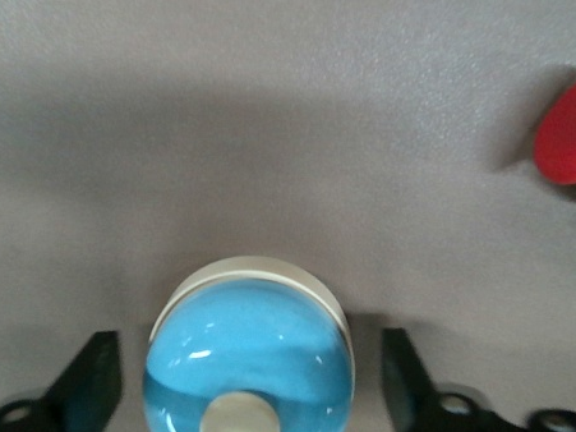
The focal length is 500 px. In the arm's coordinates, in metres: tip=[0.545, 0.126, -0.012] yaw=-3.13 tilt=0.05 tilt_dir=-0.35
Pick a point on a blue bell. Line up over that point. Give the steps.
Blue bell: at (250, 370)
Where the gripper would land: (250, 343)
Gap right in the picture ≈ 0.004 m
Gap up in the picture ≈ 0.011 m (measured in the arm's xy plane; from this camera angle, the point appears below the landing spot)
Picture right, in the arm's axes = (cos(yaw), sin(yaw)) = (cos(-3.13), sin(-3.13)) = (-1.000, -0.012)
Picture up, in the arm's axes = (-sin(yaw), cos(yaw)) = (0.012, -1.000)
Move = gap right · picture right + gap up · picture up = 0.004 · (-1.000, -0.012) + 0.011 · (0.012, -1.000) = (-0.004, -0.011) m
Goal = tip + move = (0.545, 0.126) + (-0.004, -0.011) = (0.541, 0.115) m
Distance to move = √((-0.004)² + (-0.011)²) = 0.012 m
Lined up before moving (within 0.02 m)? 0.012 < 0.02, so yes
